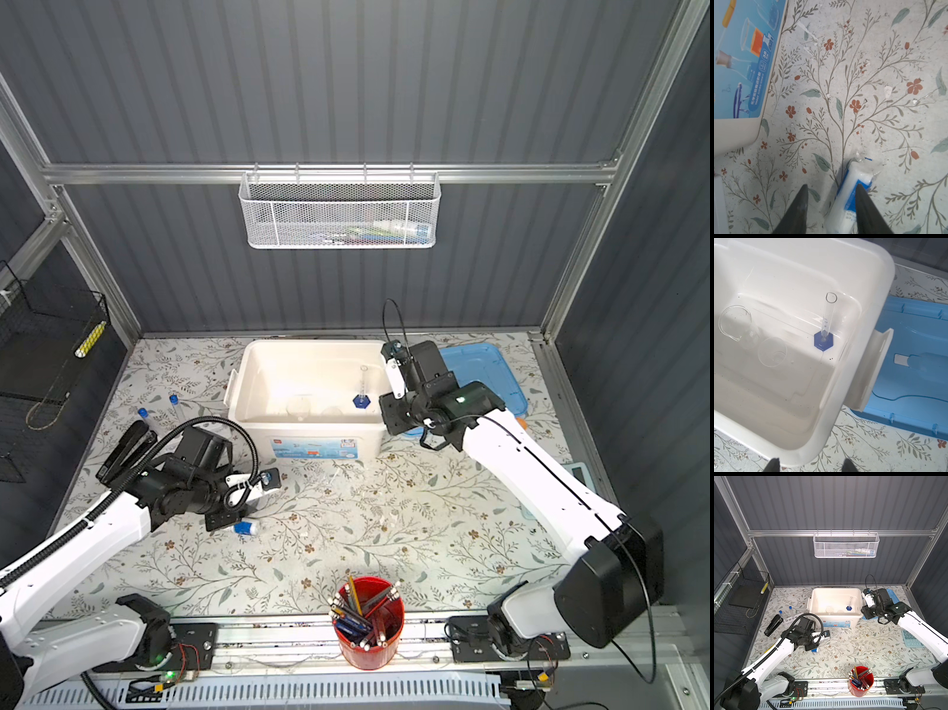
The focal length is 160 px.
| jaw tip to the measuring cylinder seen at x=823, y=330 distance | 232 millimeters |
